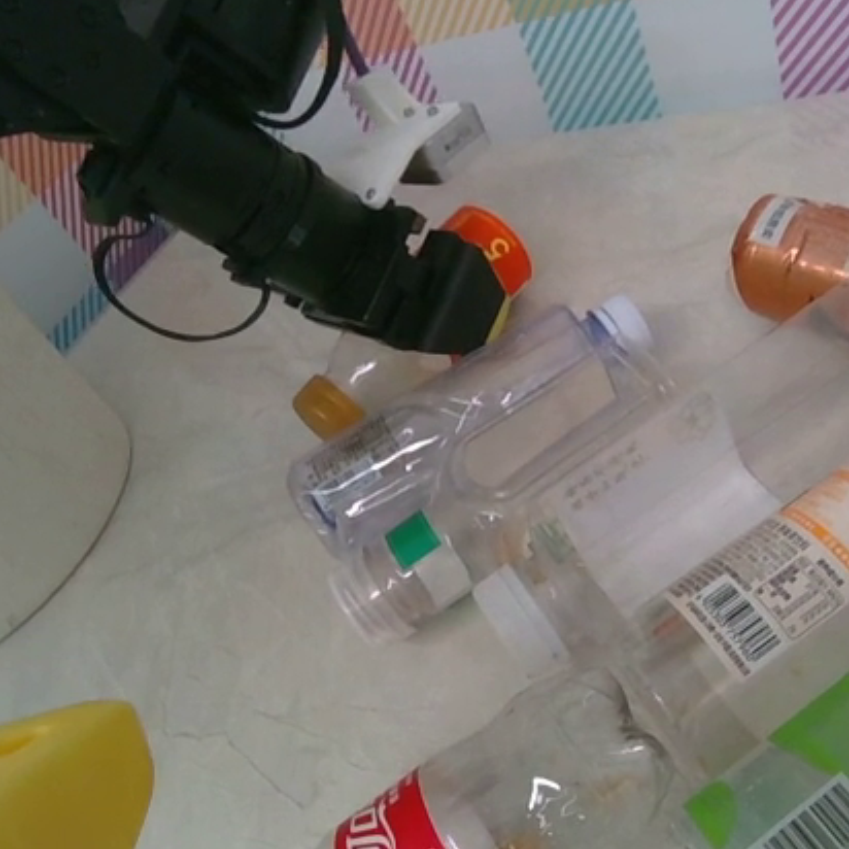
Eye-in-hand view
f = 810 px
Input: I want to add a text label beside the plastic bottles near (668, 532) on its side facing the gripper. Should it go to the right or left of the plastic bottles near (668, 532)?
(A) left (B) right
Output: A
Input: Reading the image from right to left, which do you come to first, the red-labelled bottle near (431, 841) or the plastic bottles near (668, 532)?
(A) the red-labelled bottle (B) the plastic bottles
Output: B
